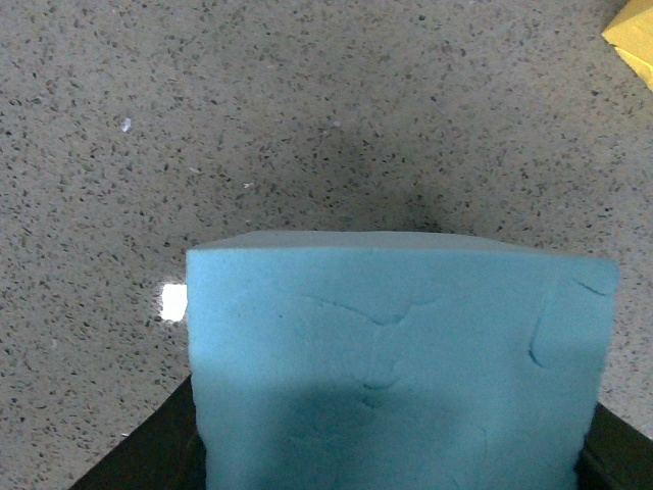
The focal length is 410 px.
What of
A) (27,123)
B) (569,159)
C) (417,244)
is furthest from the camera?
(569,159)

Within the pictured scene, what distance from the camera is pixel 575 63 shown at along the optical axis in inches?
7.64

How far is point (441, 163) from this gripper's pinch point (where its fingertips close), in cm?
11.5

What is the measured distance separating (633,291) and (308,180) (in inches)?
6.90

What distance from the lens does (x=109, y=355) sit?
18.3 cm

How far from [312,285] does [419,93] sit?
0.16 m

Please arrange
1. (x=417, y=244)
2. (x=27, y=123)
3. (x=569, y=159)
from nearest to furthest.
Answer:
(x=417, y=244) → (x=27, y=123) → (x=569, y=159)

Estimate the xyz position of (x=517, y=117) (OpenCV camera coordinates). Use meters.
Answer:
(0.091, -0.063, 0.193)

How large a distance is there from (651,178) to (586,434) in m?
0.20

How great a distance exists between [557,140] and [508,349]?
175 mm

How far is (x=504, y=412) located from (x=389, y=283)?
0.088 feet

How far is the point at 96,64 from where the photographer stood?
0.17 meters

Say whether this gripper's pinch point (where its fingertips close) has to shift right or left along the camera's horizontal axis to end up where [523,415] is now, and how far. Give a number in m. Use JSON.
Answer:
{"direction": "right", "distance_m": 0.020}

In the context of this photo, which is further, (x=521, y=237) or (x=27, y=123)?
(x=521, y=237)

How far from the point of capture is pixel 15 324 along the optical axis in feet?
0.58

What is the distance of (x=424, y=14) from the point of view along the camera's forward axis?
18.5 centimetres

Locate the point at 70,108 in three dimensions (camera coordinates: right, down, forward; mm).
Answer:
(-108, -60, 171)

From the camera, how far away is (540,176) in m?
0.20

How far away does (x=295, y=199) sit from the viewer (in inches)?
7.30

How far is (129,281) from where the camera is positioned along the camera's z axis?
180 mm

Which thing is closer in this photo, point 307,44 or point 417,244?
point 417,244

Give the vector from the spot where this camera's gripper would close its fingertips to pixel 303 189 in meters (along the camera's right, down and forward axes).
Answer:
(-0.020, -0.046, 0.084)

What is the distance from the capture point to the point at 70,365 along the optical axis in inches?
7.14

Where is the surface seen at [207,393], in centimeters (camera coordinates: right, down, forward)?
(-1.8, 2.1, 6.1)

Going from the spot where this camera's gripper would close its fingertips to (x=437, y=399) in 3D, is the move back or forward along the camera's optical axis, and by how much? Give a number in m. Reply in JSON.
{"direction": "back", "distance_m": 0.043}

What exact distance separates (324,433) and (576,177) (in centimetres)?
19.7
